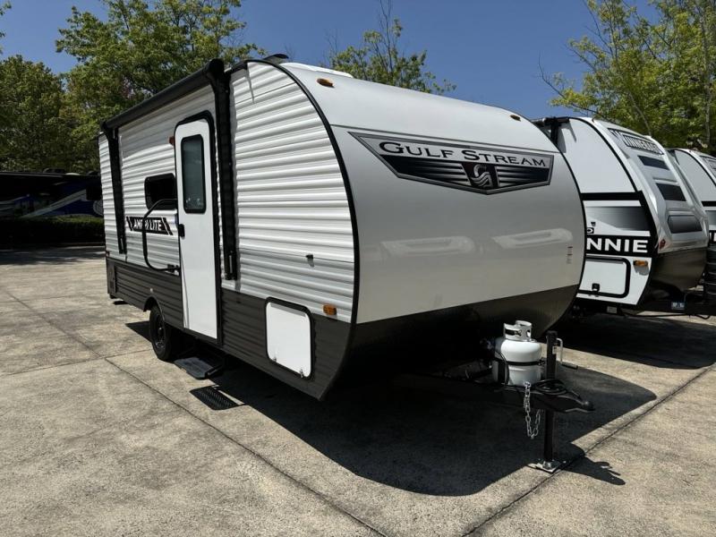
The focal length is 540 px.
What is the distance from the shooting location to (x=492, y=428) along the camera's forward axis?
4.36 metres

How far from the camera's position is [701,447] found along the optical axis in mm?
4027

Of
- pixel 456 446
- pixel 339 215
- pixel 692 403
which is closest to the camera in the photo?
pixel 339 215

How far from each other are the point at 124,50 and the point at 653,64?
17.9 meters

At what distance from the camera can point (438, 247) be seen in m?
3.63

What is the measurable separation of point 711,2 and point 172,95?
46.9ft

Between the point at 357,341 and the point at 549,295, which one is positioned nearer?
the point at 357,341

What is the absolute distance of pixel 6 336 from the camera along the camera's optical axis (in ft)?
24.2

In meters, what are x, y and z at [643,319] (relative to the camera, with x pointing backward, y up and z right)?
(-8.67, -0.82, 4.57)

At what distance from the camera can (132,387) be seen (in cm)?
533

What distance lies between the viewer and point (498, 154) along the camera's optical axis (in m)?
4.21

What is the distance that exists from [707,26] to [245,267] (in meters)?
14.1

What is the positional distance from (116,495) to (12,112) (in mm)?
28160

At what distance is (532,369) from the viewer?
12.4 ft

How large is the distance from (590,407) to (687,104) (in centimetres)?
1395

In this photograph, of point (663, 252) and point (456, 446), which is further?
point (663, 252)

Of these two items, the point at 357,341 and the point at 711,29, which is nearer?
the point at 357,341

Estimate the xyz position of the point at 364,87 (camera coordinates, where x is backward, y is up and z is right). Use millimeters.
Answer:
(-3871, 1293, 48)

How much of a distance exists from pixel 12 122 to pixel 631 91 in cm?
2495

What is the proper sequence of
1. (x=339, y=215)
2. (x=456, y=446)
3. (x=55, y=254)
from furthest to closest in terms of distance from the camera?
(x=55, y=254) → (x=456, y=446) → (x=339, y=215)

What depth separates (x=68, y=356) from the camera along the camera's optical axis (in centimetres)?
641

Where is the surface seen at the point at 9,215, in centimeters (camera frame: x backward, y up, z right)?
(-2069, 203, -1329)

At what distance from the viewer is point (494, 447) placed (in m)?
4.03
